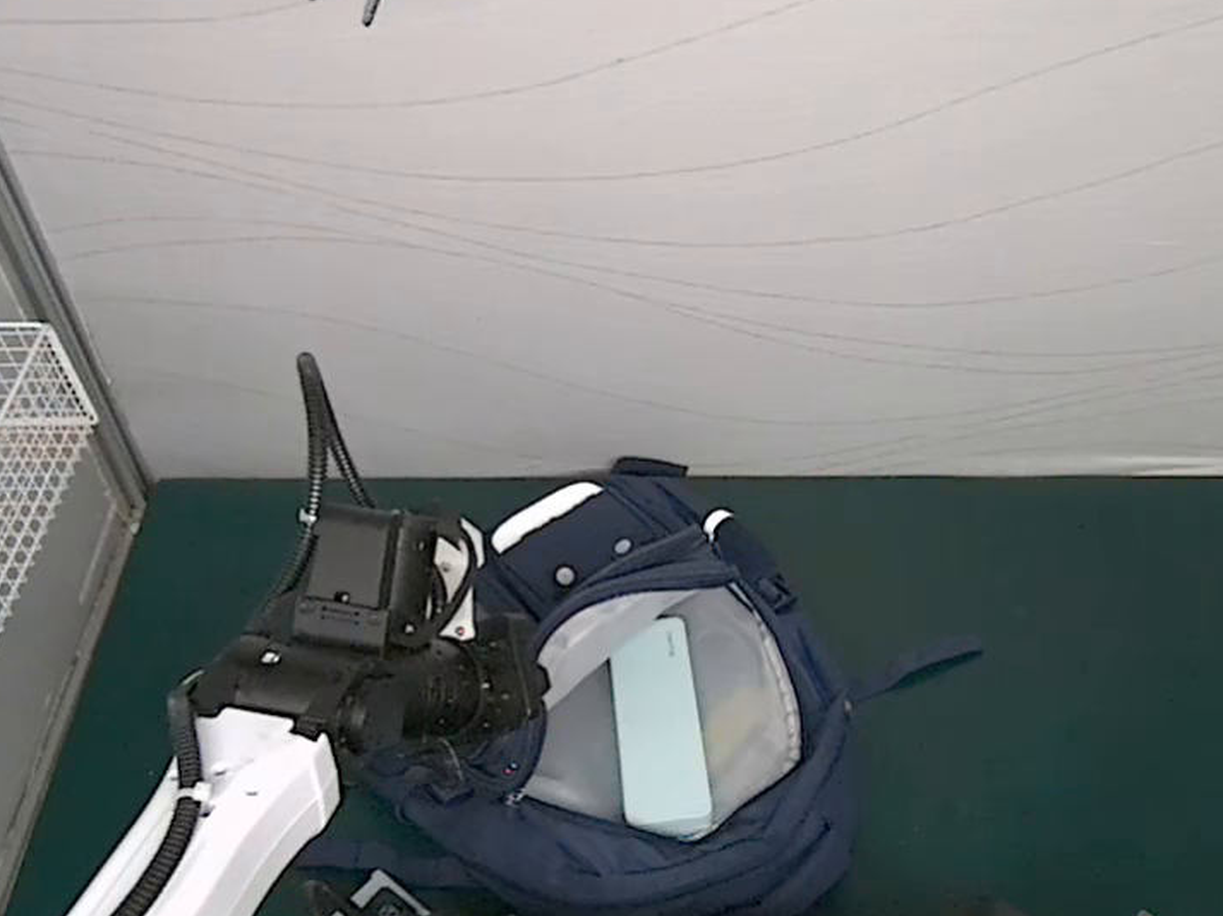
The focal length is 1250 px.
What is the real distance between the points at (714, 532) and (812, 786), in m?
0.277
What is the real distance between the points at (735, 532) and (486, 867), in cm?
37.6
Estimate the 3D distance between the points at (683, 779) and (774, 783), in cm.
6.9
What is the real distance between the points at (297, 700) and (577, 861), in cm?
35.5
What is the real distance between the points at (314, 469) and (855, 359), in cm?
65.3
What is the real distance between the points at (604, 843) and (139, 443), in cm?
68.0
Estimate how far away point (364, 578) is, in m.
0.637
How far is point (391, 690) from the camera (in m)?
0.617
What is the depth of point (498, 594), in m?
1.077
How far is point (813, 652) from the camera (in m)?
1.013
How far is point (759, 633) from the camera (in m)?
1.025
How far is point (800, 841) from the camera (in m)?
0.914
